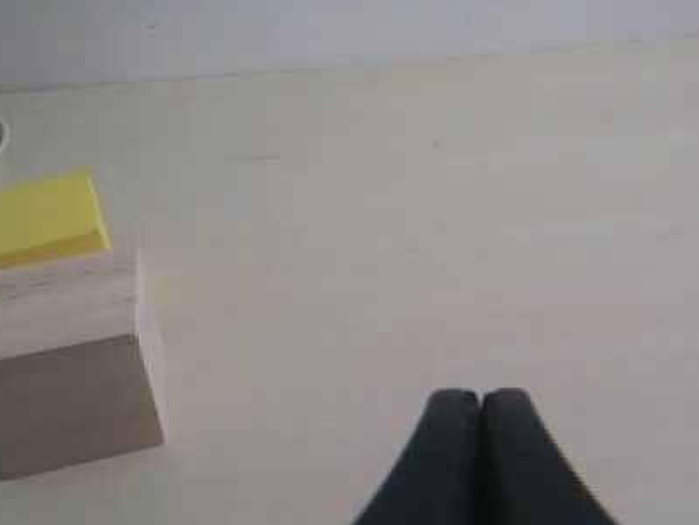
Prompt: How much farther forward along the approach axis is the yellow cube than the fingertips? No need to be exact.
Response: 27 cm

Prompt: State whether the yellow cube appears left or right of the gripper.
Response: left

